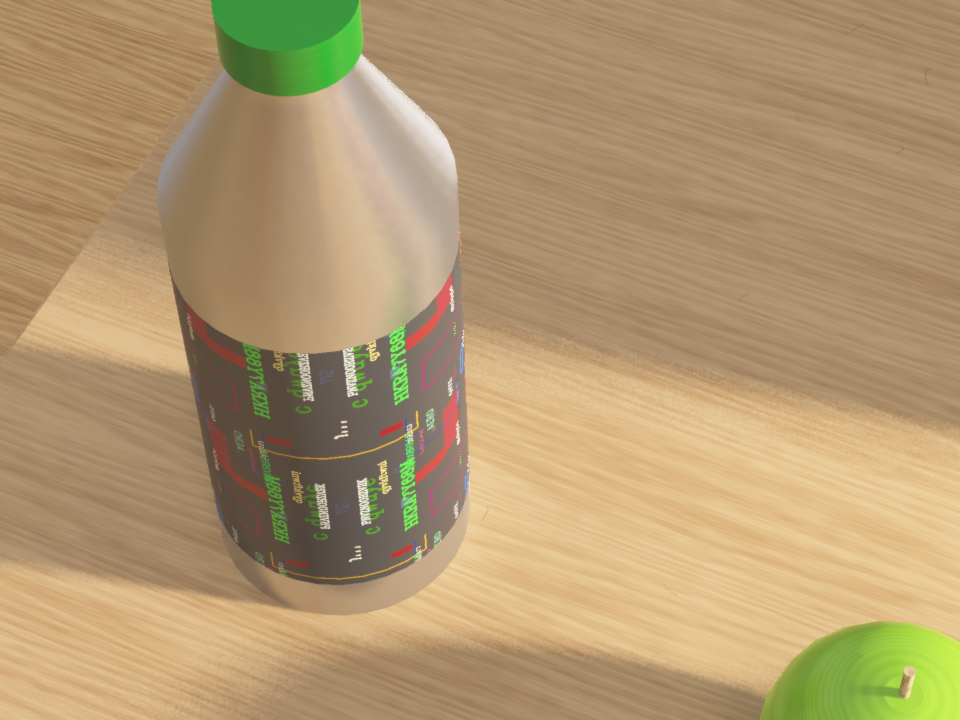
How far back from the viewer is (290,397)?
529mm

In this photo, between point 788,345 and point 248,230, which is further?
point 788,345

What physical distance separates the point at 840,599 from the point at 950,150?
0.161 meters

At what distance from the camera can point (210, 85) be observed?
0.718 meters

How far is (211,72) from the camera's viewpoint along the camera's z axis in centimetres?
72.1

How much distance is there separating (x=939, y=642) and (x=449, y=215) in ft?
0.489

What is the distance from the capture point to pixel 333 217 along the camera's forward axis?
494 millimetres

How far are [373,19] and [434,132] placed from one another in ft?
0.727

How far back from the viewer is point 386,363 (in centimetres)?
52.6

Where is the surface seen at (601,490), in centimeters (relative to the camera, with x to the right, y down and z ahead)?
(3.2, 3.5, 62.6)

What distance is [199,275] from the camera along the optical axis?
1.666 ft

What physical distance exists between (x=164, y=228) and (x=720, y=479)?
18.5cm

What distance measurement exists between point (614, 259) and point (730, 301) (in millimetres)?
36

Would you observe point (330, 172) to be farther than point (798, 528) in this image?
No

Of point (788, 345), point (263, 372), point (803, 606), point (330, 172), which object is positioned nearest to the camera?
point (330, 172)

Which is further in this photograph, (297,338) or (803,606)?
(803,606)

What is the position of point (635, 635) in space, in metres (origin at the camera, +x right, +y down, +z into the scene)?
(0.040, 0.070, 0.600)

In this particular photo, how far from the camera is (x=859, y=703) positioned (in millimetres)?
524

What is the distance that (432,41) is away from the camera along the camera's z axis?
2.387ft

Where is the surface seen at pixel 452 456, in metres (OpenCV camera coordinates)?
(-0.007, 0.024, 0.580)

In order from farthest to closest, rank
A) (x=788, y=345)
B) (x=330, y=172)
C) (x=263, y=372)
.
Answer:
1. (x=788, y=345)
2. (x=263, y=372)
3. (x=330, y=172)

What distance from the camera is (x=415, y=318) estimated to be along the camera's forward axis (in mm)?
522

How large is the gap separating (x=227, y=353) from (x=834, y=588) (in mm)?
179
